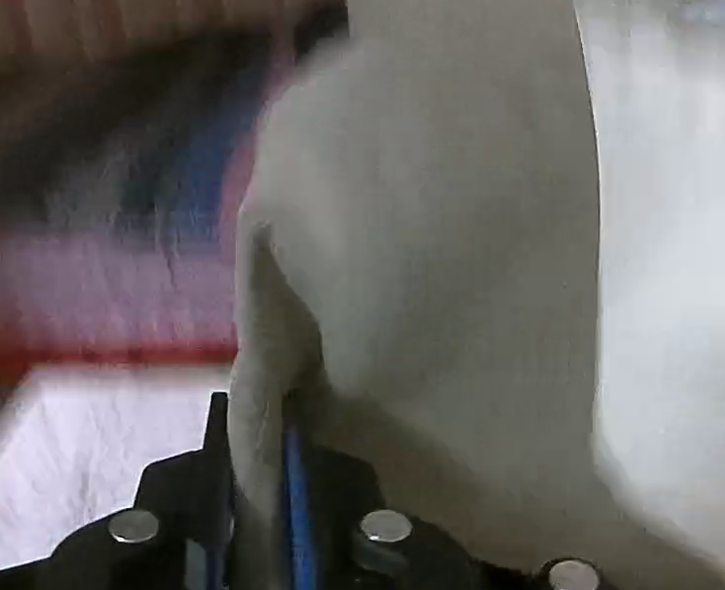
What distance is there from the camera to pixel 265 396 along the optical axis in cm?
10.8

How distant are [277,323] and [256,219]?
1.01 inches

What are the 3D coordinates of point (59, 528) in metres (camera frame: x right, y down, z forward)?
(-0.155, 0.127, 0.278)

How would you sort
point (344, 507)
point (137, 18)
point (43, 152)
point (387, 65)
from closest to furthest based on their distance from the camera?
point (344, 507), point (387, 65), point (43, 152), point (137, 18)

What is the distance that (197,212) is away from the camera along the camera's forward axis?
1082mm

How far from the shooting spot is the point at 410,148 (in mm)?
147

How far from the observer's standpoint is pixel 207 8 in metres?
2.63

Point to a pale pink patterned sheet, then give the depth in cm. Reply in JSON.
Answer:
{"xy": [75, 465], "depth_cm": 31.5}

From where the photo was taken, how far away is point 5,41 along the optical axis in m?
2.60

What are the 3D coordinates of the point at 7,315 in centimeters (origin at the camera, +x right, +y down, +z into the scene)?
(-76.8, 5.4, 117.1)

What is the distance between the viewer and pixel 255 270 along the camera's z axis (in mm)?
126

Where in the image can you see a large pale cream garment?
[501, 238]

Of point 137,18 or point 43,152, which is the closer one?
point 43,152

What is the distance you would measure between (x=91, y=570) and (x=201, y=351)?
3.986ft

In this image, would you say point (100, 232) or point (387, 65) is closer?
point (387, 65)

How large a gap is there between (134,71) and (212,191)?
3.859 ft

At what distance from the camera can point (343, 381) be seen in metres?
0.12

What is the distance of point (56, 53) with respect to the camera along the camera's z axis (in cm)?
267.4

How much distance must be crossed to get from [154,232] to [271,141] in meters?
1.00
